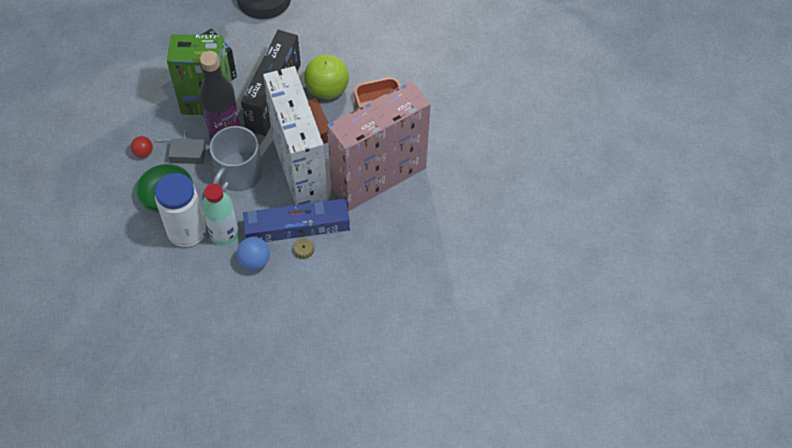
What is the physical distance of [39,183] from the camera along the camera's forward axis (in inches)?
76.56

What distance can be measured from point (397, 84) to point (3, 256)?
76.8 centimetres

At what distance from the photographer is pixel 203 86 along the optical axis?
1853 mm

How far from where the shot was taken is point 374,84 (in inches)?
80.07

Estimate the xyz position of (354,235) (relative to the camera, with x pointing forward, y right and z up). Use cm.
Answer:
(190.1, -7.3, -2.1)

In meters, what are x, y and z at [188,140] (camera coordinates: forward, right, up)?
(1.967, -0.378, 0.152)

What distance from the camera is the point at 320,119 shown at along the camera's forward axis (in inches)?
77.98

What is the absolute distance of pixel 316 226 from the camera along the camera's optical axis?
6.145 feet

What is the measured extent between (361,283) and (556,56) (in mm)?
617

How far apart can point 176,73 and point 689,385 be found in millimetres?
1028

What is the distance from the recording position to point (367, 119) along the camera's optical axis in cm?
178.1

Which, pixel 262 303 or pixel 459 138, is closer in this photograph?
pixel 262 303

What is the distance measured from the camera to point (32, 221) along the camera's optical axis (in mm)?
1906

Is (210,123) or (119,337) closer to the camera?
(119,337)

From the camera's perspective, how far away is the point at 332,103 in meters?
2.041

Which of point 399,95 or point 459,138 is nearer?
point 399,95

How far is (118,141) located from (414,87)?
1.886ft

